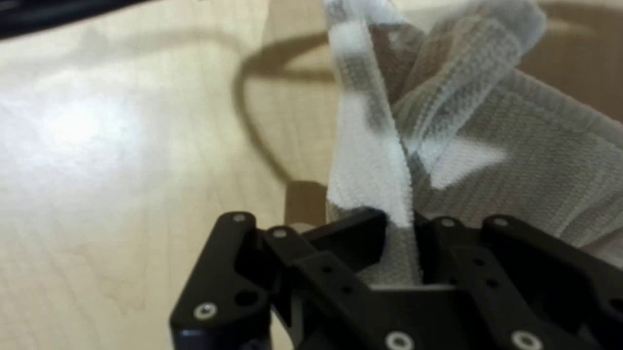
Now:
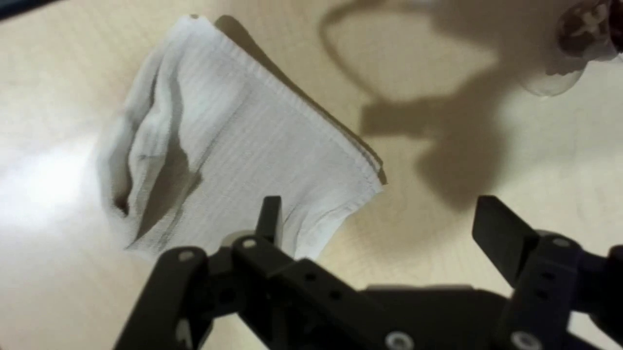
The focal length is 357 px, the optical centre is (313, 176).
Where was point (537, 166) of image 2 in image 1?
out of view
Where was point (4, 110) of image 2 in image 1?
[67, 112]
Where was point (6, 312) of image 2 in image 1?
out of view
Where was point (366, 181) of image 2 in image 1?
out of view
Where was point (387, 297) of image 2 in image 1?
on the gripper
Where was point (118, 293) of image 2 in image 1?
out of view
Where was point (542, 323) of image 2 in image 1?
on the gripper
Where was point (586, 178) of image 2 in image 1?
out of view
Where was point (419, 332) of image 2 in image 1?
on the gripper
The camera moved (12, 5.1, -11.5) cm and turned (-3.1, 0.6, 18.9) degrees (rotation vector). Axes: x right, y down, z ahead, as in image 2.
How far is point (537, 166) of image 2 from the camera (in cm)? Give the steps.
In image 1: out of view, so can't triangulate
Estimated depth: about 37.4 cm
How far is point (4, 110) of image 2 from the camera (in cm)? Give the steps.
In image 1: (67, 112)
Lens distortion: small
Without the rotation = (67, 112) rotated by (3.1, -0.6, -18.9) degrees = (49, 177)
Parallax in y = 177 - 110 = 67 px
Pixels from centre = 177 - 176 = 1 px
Depth = (focal length * move down - pixels from centre * move ahead) / parallax = (357 * 5.1 - 1 * (-11.5)) / 67 = (1820.7 - (-11.5)) / 67 = 1832.2 / 67 = 27.3 cm
